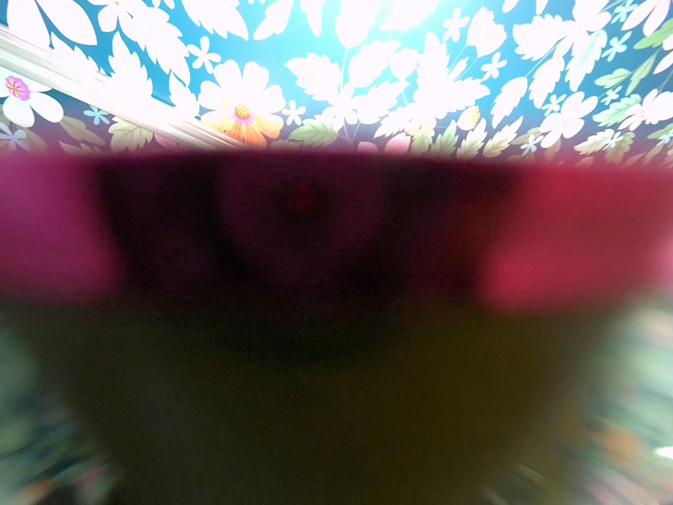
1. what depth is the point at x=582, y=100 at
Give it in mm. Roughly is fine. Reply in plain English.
Approximately 508 mm.
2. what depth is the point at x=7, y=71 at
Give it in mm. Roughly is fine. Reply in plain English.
Approximately 280 mm.
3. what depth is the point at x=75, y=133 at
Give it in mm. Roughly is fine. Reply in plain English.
Approximately 338 mm.
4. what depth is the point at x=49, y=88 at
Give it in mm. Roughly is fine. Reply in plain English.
Approximately 302 mm.
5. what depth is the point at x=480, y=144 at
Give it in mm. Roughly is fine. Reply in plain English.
Approximately 523 mm.
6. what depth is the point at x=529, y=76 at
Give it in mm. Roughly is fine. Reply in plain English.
Approximately 460 mm.
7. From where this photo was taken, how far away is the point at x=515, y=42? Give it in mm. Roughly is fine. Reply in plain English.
422 mm from the camera.
